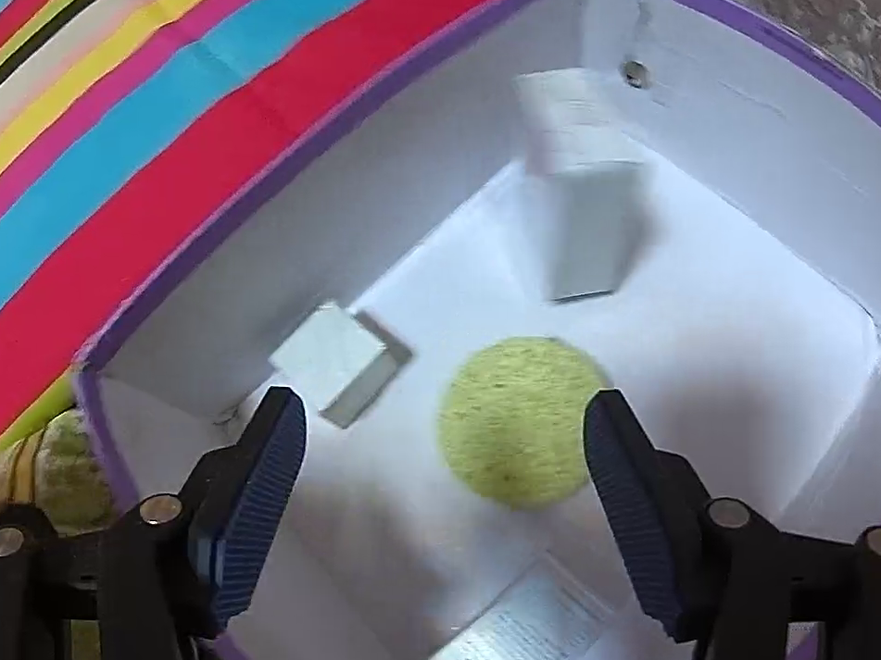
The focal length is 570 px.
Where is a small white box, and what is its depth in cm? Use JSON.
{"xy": [341, 364], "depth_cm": 24.9}
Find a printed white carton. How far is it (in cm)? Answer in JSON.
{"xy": [512, 651], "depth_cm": 17.7}
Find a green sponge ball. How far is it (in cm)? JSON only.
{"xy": [523, 421], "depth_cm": 24.5}
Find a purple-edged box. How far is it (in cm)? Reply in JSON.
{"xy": [800, 53], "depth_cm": 19.9}
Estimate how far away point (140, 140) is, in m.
0.248
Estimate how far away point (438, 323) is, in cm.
28.4
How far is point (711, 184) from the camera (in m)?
0.291
